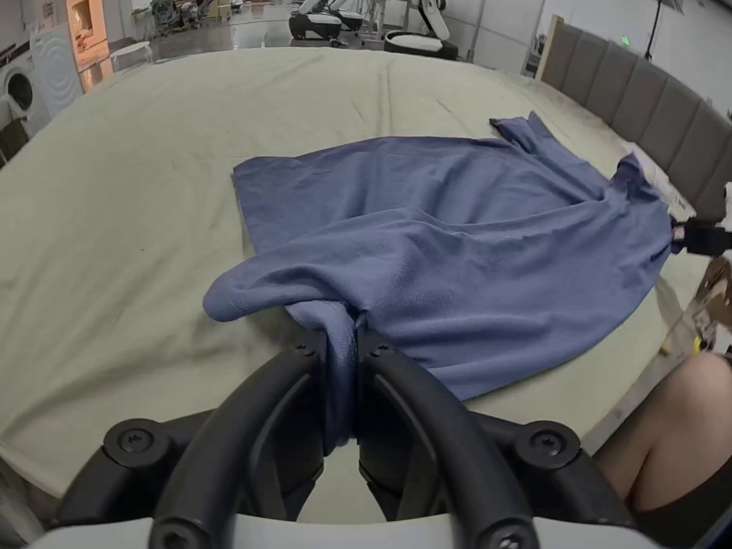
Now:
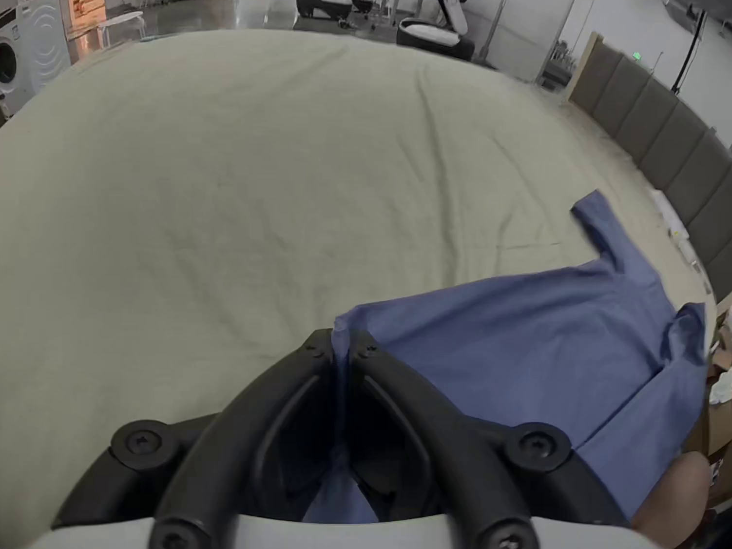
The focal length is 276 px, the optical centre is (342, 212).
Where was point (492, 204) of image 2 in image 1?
[423, 132]
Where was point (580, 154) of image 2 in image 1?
[533, 113]
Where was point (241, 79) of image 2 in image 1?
[242, 79]
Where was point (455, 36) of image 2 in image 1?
[438, 42]
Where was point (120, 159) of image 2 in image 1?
[158, 126]
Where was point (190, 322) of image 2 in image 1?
[206, 184]
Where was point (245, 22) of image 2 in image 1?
[243, 48]
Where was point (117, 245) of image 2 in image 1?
[160, 161]
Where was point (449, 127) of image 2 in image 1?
[398, 95]
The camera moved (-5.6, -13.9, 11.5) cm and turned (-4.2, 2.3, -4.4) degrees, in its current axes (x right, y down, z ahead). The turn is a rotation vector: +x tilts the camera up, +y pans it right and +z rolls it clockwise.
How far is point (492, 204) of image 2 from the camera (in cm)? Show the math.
Match in image 1: (423, 132)
Lens distortion: too large to triangulate
Estimated depth ~ 29.8 cm
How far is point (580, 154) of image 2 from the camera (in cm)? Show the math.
Match in image 1: (533, 113)
Lens distortion: too large to triangulate
Estimated depth ~ 50.7 cm
